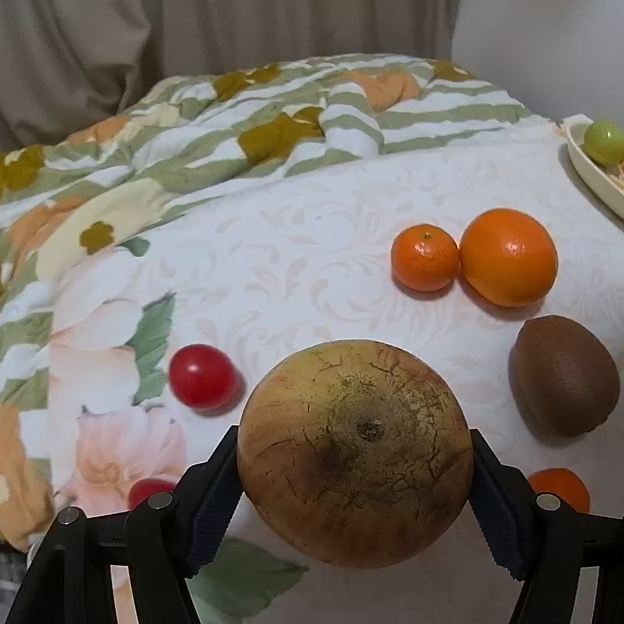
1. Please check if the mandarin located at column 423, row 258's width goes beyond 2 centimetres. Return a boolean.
True
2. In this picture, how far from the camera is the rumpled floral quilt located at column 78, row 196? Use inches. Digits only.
19.3
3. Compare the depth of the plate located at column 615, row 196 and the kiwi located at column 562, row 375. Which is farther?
plate
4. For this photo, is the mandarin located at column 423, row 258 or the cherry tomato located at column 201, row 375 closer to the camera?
cherry tomato
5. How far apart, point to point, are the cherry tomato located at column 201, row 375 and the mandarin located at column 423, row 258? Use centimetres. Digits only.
11.9
